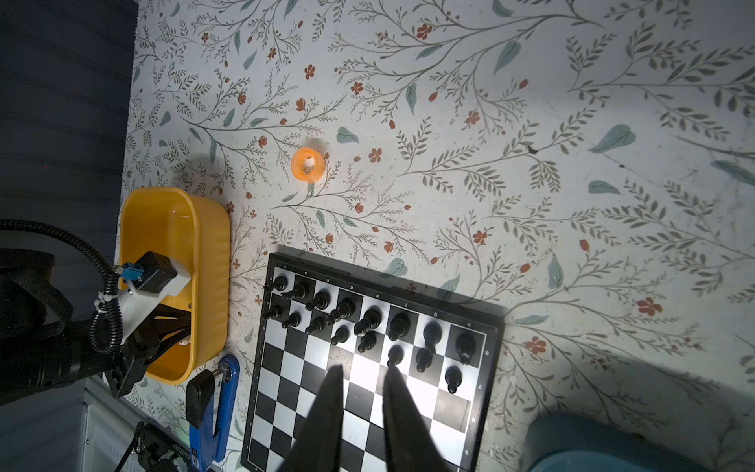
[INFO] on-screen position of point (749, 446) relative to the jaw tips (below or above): below
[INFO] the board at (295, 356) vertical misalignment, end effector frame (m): 0.20 down
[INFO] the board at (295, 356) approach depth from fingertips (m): 0.17
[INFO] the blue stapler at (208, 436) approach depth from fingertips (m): 0.15
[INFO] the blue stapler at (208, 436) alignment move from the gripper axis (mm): 215 left; 322 down
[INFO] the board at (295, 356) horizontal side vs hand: left
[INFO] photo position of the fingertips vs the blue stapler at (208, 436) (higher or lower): higher
